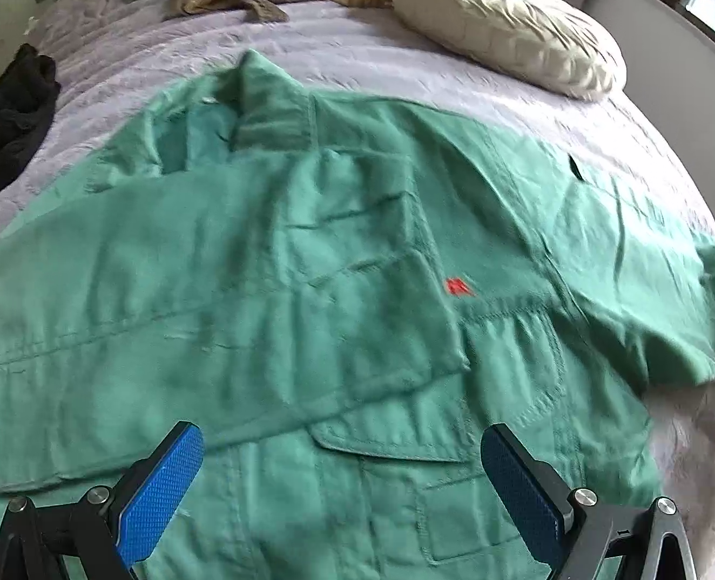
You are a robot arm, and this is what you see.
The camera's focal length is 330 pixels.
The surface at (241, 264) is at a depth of 15.4 cm.
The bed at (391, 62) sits 28.8 cm from the camera.
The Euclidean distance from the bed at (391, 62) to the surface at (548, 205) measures 21.8 cm.
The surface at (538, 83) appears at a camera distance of 30.9 cm.
